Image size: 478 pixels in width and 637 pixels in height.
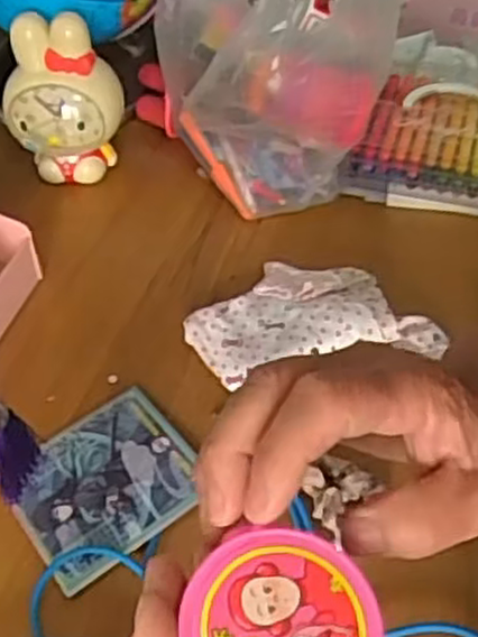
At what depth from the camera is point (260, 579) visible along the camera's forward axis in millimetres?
270

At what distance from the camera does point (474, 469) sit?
0.987ft

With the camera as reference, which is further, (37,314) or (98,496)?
(37,314)

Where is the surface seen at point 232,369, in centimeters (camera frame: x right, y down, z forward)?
(-0.5, 4.2, 72.8)

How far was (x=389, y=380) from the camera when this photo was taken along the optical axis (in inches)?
11.04

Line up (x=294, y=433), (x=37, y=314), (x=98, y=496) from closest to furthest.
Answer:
(x=294, y=433) < (x=98, y=496) < (x=37, y=314)

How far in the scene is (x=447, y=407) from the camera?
0.29 meters

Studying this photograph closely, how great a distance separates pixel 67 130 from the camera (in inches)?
34.77

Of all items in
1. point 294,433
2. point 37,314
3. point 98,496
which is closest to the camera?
point 294,433

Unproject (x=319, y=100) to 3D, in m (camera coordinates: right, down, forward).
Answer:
(0.074, -0.202, 0.759)

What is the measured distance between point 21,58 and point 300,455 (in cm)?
68.5

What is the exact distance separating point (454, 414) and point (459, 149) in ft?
1.92

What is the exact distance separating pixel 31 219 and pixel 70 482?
0.38m

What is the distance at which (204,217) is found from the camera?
898 millimetres

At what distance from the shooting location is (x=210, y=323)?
76.9cm

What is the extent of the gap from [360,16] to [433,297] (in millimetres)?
280

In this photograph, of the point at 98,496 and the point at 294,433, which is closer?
the point at 294,433

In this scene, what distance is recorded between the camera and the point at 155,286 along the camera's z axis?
83.7cm

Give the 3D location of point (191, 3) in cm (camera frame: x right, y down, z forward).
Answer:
(-4.9, -32.7, 84.5)

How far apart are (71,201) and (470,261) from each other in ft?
1.47

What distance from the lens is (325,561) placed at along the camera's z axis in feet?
0.90

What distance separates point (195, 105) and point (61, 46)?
0.15 metres
